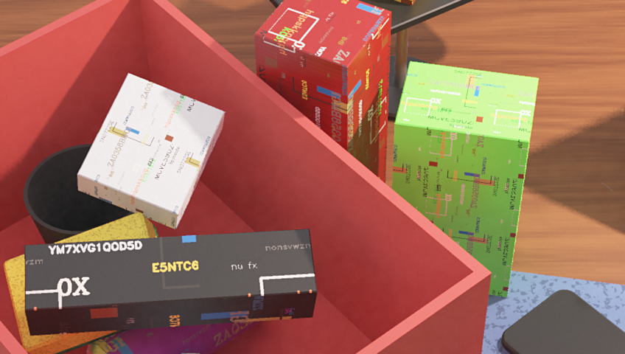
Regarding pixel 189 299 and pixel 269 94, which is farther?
pixel 269 94

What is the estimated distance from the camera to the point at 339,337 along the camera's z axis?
1036 mm

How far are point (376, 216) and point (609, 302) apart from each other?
9.23 inches

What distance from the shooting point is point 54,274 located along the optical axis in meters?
0.905

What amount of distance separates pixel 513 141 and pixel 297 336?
0.742 feet

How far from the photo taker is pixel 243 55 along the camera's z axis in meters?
1.258

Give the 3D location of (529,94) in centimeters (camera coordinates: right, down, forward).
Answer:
(15.1, -5.8, 97.0)

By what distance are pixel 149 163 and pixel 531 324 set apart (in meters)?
0.308

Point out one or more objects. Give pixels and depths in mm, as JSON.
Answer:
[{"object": "box", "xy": [151, 151], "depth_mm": 967}]

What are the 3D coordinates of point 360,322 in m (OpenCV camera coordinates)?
(0.035, 0.108, 1.033)

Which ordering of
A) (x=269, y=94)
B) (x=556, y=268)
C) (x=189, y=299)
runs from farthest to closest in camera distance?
1. (x=556, y=268)
2. (x=269, y=94)
3. (x=189, y=299)

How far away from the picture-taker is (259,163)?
1.038 m

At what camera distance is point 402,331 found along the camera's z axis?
83.1cm

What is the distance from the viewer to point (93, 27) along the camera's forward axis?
1.050 metres

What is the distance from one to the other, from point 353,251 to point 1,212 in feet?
0.982

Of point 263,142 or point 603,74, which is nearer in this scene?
point 263,142

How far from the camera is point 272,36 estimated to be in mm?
957

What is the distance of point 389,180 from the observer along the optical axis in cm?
115.0
